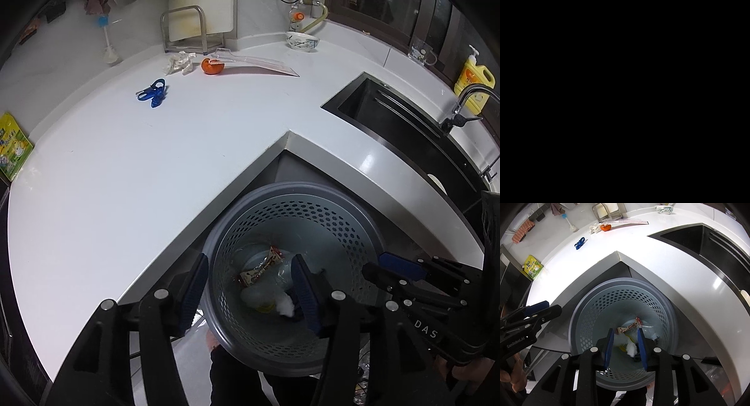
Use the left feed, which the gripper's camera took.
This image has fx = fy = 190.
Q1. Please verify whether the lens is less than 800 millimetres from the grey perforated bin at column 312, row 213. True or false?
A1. True.

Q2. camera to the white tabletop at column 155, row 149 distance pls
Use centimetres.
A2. I'd estimate 20.7 centimetres.

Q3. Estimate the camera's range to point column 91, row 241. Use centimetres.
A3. Close to 14.8 centimetres.

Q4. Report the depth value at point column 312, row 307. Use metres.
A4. 0.078 metres, roughly.

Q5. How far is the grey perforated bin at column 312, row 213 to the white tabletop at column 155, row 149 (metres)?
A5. Estimated: 0.260 metres.

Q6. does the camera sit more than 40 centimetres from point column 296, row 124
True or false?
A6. False.

